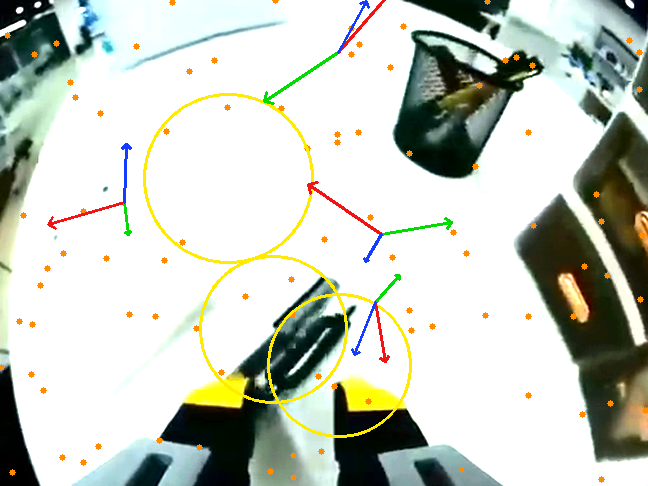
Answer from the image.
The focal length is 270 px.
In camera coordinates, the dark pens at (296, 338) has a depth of 12.8 centimeters.
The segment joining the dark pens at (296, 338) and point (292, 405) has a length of 3.5 centimeters.
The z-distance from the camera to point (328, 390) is 12.3 centimeters.
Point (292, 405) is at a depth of 11.8 centimeters.
